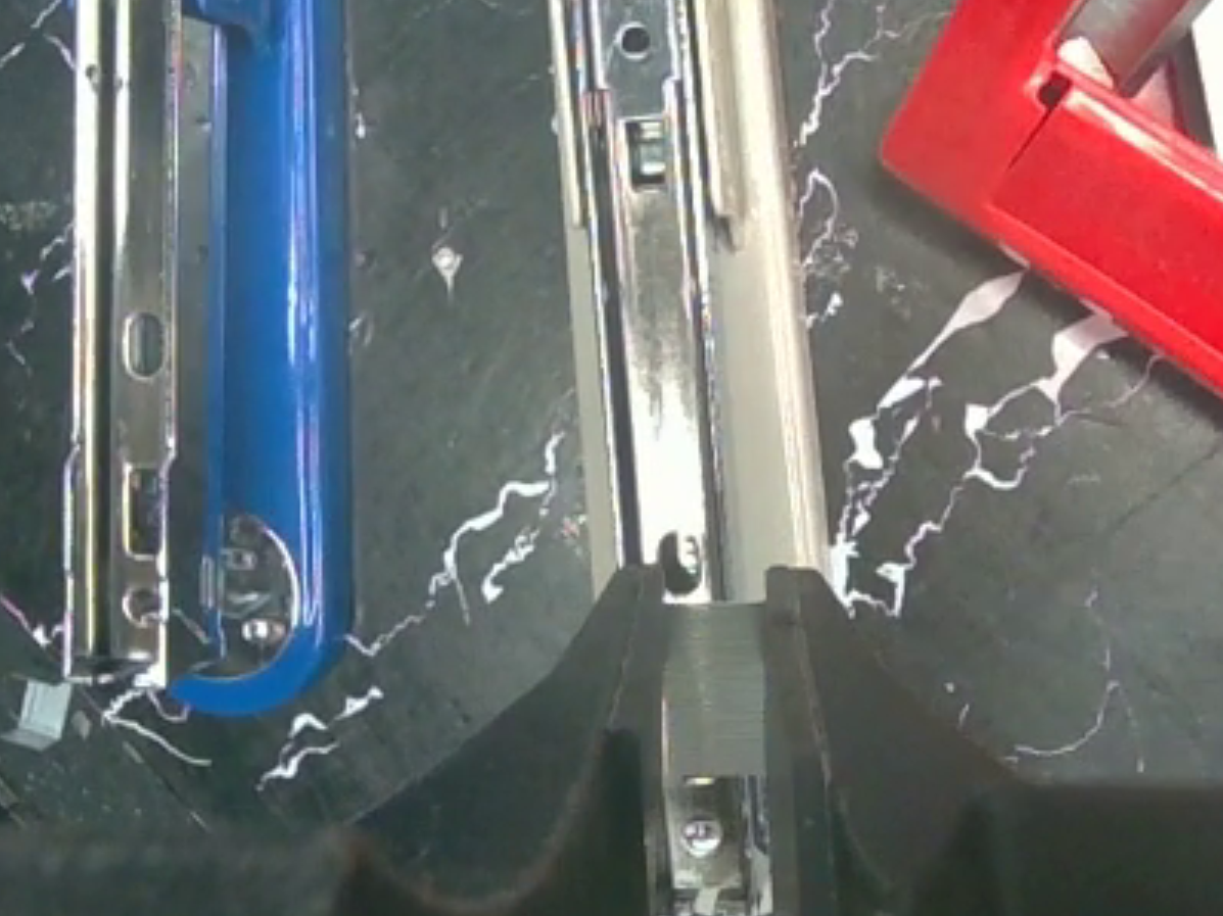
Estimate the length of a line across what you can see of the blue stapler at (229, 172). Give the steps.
Real span ≈ 3.8 cm
Opposite edges: (76, 173), (346, 172)
Span in the image = √((346 − 76)² + (173 − 172)²) = 270 px
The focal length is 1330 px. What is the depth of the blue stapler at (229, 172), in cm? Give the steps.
Depth = focal length × real span / span in the image = 1330 × 3.8 / 270 = 18.7 cm
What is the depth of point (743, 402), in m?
0.188
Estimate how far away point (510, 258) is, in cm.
20.7
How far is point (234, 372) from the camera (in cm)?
19.6
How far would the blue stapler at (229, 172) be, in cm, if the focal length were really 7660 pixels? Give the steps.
Depth = focal length × real span / span in the image = 7660 × 3.8 / 270 = 107.8 cm
